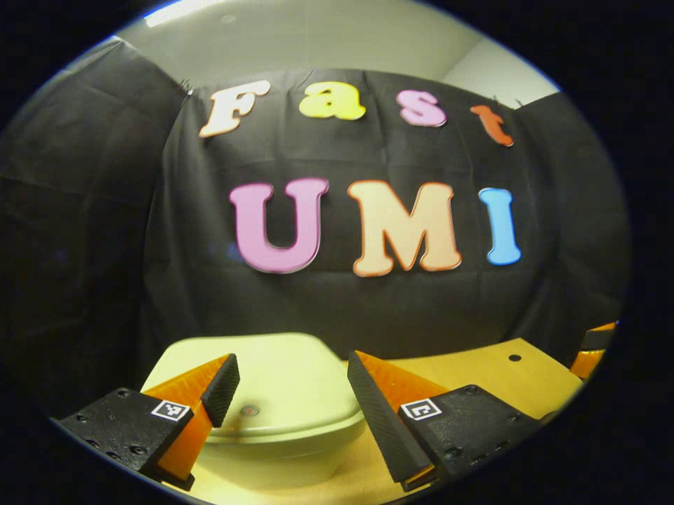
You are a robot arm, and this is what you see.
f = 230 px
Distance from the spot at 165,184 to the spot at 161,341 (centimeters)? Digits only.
68.5
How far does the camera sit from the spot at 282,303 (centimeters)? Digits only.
65.2
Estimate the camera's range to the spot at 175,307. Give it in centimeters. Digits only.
62.3
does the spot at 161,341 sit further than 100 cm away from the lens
no
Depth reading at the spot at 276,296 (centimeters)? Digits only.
65.2
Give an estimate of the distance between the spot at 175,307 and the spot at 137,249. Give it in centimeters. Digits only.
27.4
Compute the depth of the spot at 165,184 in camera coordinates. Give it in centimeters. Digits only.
60.3
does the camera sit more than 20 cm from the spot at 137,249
yes
